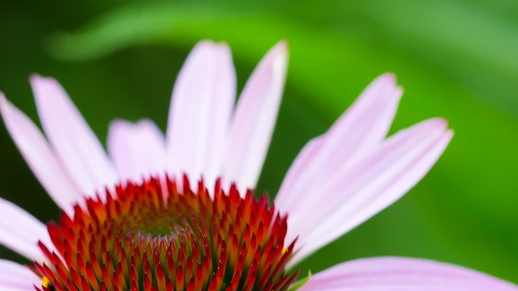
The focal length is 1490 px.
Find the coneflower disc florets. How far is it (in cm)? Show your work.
Position in the image: (167, 276)
Edge pixels: (38, 285), (294, 274)
Size in pixels = sqrt((294 - 38)^2 + (285 - 274)^2) = 256 px
Real size ≈ 3.2 cm
Depth = focal length * real size / size in pixels = 1490 * 3.2 / 256 = 18.6 cm
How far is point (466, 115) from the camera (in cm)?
23.0
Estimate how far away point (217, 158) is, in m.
0.210
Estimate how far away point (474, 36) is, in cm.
23.6
